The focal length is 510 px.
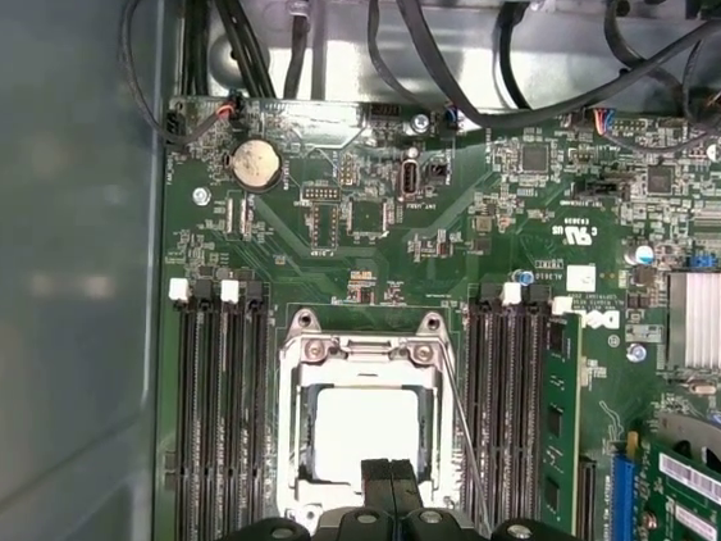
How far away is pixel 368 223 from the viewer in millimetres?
223

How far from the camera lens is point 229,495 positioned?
0.216 meters

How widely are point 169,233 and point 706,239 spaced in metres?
0.240

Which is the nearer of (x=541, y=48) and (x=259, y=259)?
(x=259, y=259)

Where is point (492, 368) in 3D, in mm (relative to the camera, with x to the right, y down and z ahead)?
(57, 43, 221)

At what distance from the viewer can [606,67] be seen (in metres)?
0.242

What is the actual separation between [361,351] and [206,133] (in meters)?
0.115

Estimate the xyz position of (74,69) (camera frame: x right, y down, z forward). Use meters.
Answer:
(-0.085, -0.059, 0.149)

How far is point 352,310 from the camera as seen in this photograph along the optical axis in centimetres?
22.1

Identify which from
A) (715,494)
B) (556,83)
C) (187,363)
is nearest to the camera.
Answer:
(715,494)

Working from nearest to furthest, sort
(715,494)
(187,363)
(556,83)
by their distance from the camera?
(715,494)
(187,363)
(556,83)

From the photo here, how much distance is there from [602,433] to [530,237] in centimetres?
9.3

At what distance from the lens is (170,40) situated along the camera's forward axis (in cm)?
22.6

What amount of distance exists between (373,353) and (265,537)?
12.2 cm

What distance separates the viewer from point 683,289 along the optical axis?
21.9cm

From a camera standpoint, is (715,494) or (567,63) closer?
(715,494)

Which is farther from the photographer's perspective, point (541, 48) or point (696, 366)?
point (541, 48)

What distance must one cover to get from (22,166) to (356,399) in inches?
5.68

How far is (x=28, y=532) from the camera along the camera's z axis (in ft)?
0.438

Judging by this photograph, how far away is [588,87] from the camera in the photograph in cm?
24.2

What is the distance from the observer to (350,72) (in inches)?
9.34

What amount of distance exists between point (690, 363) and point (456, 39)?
0.179 m

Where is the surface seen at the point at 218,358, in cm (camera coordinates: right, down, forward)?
(-6.0, 3.7, 21.5)
